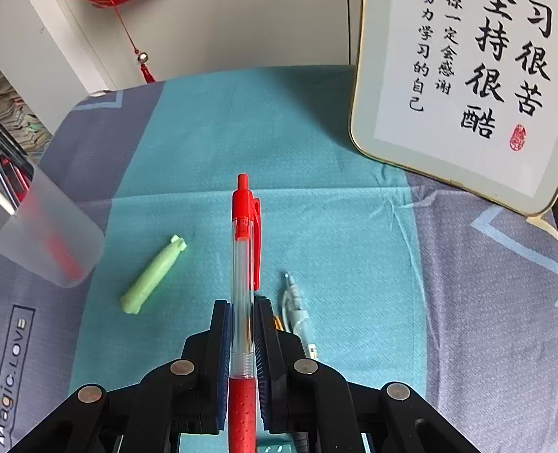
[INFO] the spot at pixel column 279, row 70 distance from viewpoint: 31.8 centimeters.
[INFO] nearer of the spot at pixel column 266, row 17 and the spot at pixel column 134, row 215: The spot at pixel column 134, row 215.
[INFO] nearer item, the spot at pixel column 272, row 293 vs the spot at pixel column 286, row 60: The spot at pixel column 272, row 293.
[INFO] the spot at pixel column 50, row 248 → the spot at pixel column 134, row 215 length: 8.2 centimeters.
